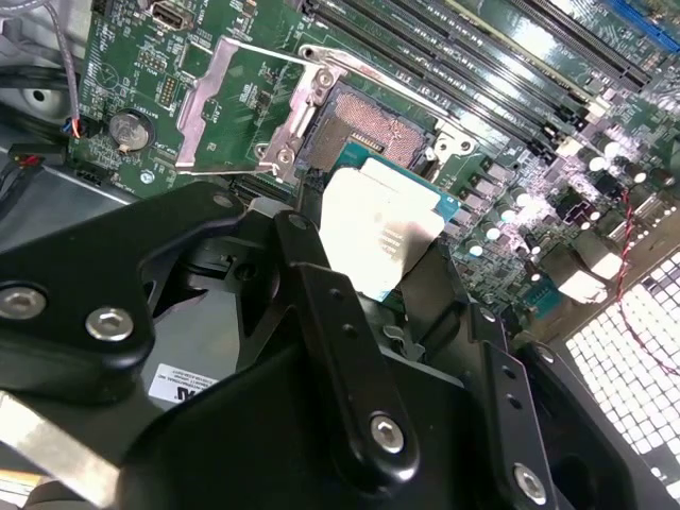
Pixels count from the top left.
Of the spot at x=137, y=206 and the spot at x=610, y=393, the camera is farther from the spot at x=610, y=393.
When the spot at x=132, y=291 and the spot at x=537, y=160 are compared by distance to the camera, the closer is the spot at x=132, y=291.
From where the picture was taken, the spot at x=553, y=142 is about 21.5 cm away.
